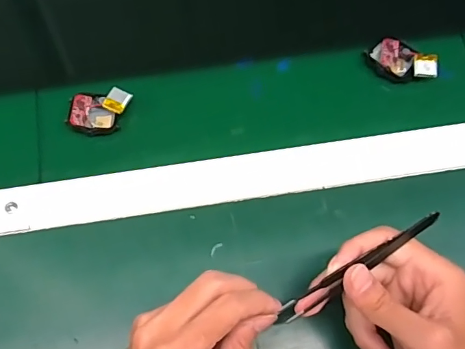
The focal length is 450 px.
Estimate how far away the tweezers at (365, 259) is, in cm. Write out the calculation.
Opposite edges: (276, 324), (438, 212)
Physical size across the view ≈ 12.7 cm
Size in pixels = √((438 - 276)² + (324 - 212)²) = 197 px
Depth = focal length × physical size / size in pixels = 450 × 12.7 / 197 = 29.0 cm
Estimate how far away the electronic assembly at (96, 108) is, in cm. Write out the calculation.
Opposite edges: (71, 101), (132, 101)
Physical size across the view ≈ 5.4 cm
Size in pixels = 132 - 71 = 61 px
Depth = focal length × physical size / size in pixels = 450 × 5.4 / 61 = 39.8 cm
